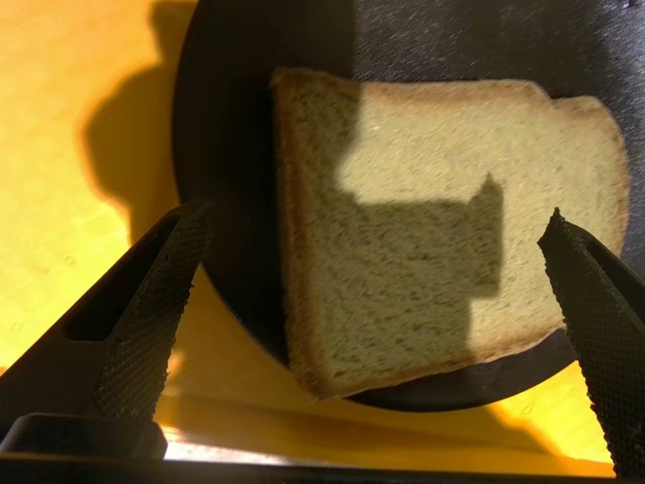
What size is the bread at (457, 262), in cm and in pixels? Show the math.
Physical size ≈ 10.2 cm
Opposite edges: (447, 82), (463, 366)
Size in the image = √((463 − 447)² + (366 − 82)²) = 284 px
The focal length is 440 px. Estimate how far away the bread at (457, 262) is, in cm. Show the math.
Distance from the camera = focal length × physical size / size in the image = 440 × 10.2 / 284 = 15.8 cm
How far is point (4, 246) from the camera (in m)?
0.136
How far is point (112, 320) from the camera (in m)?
0.082
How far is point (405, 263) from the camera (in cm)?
15.6
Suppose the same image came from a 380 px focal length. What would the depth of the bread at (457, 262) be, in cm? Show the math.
Distance from the camera = focal length × physical size / size in the image = 380 × 10.2 / 284 = 13.6 cm
